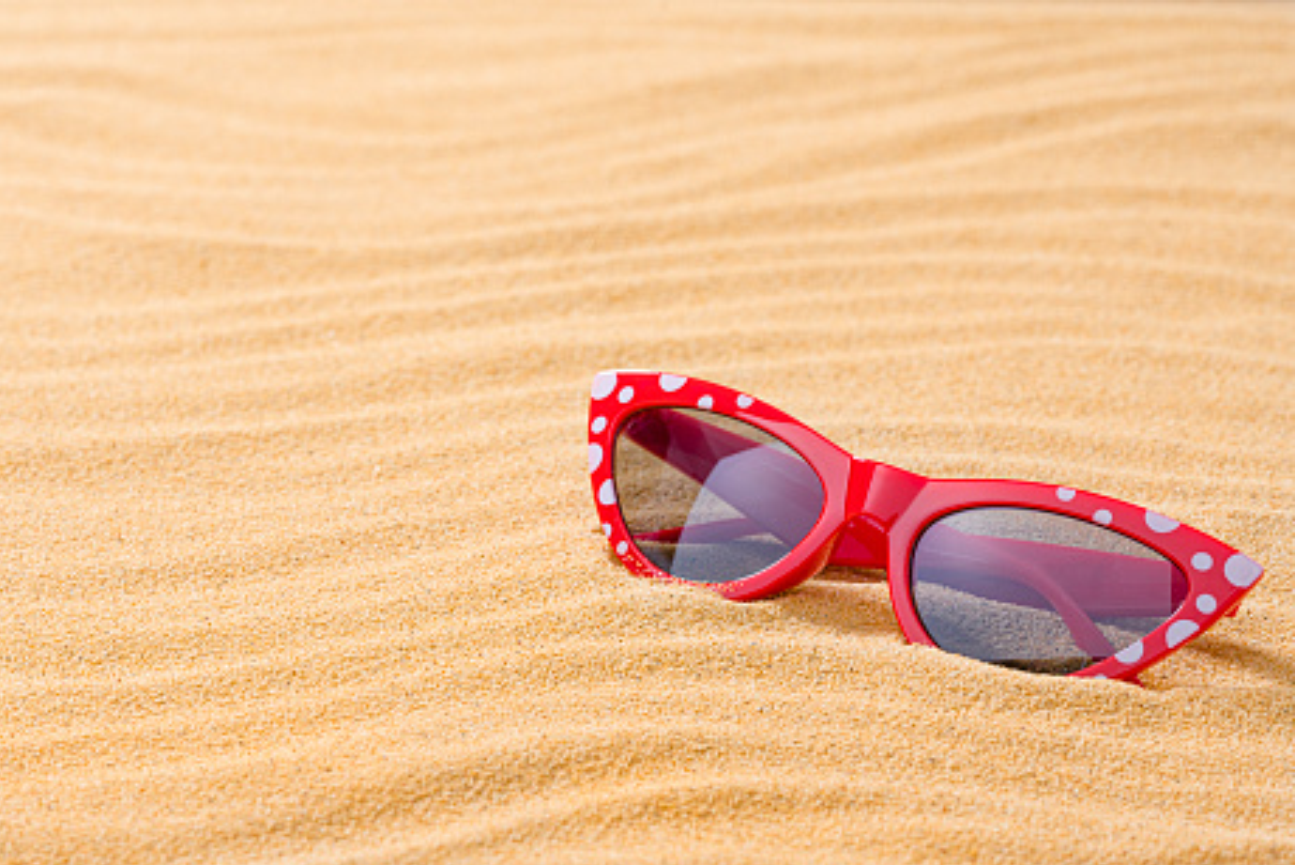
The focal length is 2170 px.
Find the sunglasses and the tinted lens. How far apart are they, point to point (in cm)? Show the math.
Sunglasses: at (899, 525), depth ≈ 44.9 cm
Tinted lens: at (1037, 587), depth ≈ 44.1 cm
Difference across the image ≈ 3.0 cm
Depth difference = 44.9 - 44.1 = 0.8 cm
Total distance = sqrt(difference across the image^2 + depth difference^2) = sqrt(3.0^2 + 0.8^2) = 3.1 cm
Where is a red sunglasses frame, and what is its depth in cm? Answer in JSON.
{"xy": [905, 514], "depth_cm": 44.8}
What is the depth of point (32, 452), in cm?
51.3
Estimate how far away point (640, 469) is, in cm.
47.4
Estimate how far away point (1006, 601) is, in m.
0.443
